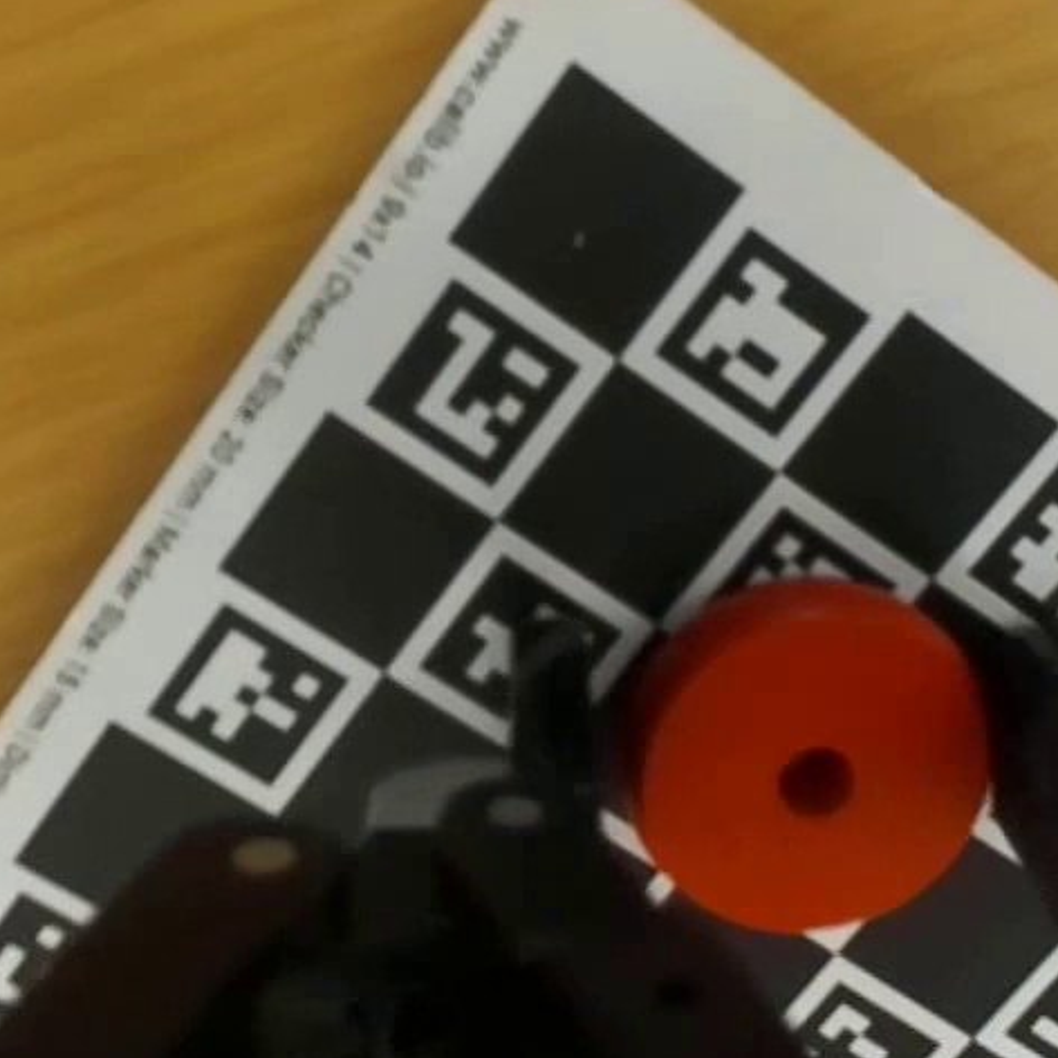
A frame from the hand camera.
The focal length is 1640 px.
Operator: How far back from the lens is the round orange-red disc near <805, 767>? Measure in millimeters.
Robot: The camera is 168 mm from the round orange-red disc near <805, 767>.
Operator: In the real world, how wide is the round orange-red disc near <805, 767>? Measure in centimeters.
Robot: Roughly 3.6 cm.
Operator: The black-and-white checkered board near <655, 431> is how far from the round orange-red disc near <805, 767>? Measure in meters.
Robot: 0.038 m
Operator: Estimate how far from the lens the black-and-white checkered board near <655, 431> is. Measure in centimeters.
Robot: Around 16.2 cm.
